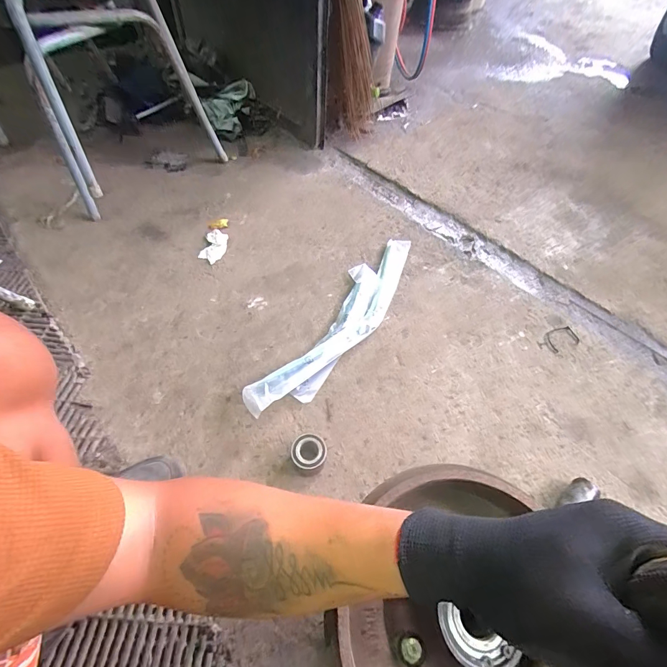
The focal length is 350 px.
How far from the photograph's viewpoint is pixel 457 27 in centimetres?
193.5

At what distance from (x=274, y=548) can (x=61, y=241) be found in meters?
0.98

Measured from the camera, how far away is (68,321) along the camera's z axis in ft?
2.35

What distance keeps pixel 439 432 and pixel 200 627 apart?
1.497 feet

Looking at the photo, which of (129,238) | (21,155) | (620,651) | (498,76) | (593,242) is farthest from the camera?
(498,76)

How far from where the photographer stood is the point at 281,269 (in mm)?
842

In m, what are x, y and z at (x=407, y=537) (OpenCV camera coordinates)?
(0.043, 0.119, 0.207)

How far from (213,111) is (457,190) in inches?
34.36

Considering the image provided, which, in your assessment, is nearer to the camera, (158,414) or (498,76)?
(158,414)

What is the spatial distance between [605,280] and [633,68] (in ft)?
5.42

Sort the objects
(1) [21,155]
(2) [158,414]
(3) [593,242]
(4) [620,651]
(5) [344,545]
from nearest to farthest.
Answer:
(4) [620,651] → (5) [344,545] → (2) [158,414] → (3) [593,242] → (1) [21,155]

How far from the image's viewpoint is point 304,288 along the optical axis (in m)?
0.82

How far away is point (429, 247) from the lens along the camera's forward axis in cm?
92.9

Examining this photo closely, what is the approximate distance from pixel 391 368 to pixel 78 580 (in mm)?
589

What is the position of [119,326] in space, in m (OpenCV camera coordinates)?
(-0.438, -0.015, 0.724)

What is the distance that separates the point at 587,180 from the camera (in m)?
1.13

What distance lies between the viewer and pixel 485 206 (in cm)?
104.7

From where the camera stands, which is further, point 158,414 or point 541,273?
point 541,273

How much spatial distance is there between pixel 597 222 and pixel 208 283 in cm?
109.3

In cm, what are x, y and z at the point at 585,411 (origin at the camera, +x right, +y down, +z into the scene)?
(48.8, 15.1, 68.5)

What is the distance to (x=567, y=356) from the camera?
0.76m

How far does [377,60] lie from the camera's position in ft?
3.98
